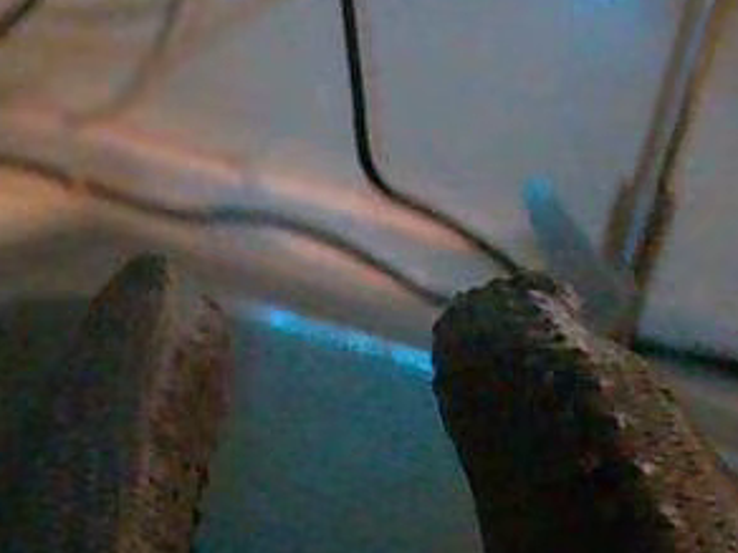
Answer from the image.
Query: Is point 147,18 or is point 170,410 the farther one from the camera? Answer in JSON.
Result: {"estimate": "point 147,18"}
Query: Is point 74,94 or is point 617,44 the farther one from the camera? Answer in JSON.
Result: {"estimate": "point 74,94"}
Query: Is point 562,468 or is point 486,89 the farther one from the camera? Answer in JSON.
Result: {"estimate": "point 486,89"}
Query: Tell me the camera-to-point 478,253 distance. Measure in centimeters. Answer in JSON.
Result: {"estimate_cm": 52.0}
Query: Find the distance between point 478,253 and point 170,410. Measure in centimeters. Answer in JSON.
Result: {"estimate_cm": 45.1}
